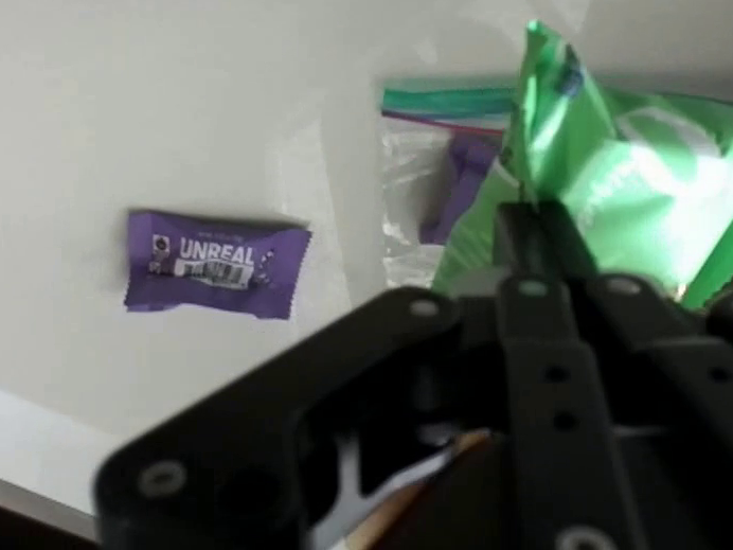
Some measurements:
<question>First claim: the loose purple wrapped candy at (215,264) is not nearer the camera than the crinkled green packet at (659,181). Second claim: the crinkled green packet at (659,181) is not nearer the camera than the loose purple wrapped candy at (215,264). Which is accurate, the second claim or the first claim?
A. the second claim B. the first claim</question>
<answer>B</answer>
<question>If you subtract the horizontal image position of the loose purple wrapped candy at (215,264) from that of the crinkled green packet at (659,181), measured from the left edge, is the result positive?
A. no B. yes</question>
<answer>B</answer>
<question>Going sideways from the right border of the picture to the crinkled green packet at (659,181), would the path cross the loose purple wrapped candy at (215,264)'s horizontal position?
A. no B. yes</question>
<answer>A</answer>
<question>Would a student be correct in claiming the camera is closer to the loose purple wrapped candy at (215,264) than to the crinkled green packet at (659,181)?
A. no B. yes</question>
<answer>A</answer>
